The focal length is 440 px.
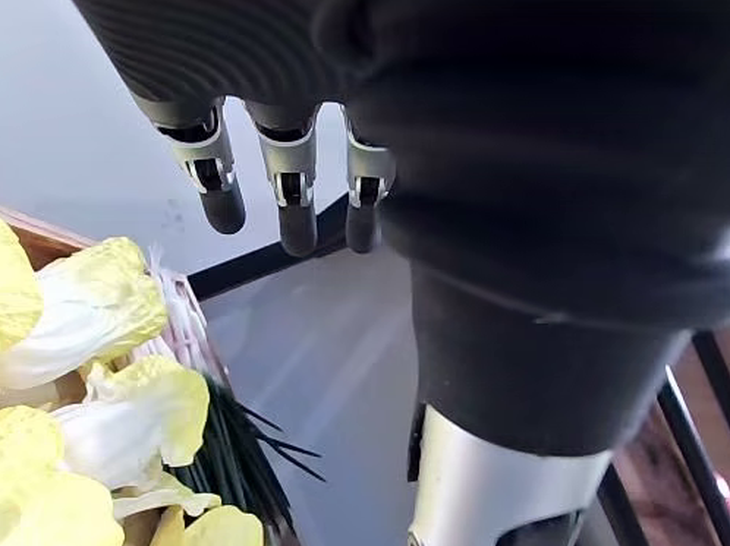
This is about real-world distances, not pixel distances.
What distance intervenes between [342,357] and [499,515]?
63.1 centimetres

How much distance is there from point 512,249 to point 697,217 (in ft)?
0.07

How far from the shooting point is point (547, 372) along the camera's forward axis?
6.9 centimetres

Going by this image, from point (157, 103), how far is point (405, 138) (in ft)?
0.23

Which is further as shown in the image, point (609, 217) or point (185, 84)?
point (185, 84)

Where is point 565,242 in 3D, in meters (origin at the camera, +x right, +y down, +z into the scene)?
(0.027, -0.004, 0.058)

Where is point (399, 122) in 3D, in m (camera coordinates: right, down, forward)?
(0.005, -0.021, 0.065)

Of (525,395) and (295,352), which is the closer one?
(525,395)

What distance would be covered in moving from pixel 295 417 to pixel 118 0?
0.67 metres

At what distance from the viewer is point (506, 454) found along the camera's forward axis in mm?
81

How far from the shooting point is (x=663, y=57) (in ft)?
0.15

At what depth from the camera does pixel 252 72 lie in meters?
0.09

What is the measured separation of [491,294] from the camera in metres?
0.07

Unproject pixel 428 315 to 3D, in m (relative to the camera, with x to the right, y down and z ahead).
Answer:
(0.012, 0.008, 0.079)

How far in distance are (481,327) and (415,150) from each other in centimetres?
3.0

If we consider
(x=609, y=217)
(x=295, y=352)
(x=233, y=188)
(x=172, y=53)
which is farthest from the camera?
(x=295, y=352)

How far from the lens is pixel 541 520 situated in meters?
0.09

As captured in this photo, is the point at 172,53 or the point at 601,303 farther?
the point at 172,53

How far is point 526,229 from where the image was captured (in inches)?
2.37

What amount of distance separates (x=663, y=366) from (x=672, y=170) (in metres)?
0.03

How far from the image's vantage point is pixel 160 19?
77 millimetres

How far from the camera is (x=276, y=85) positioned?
89 mm

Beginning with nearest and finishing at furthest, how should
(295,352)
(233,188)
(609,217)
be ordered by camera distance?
(609,217)
(233,188)
(295,352)
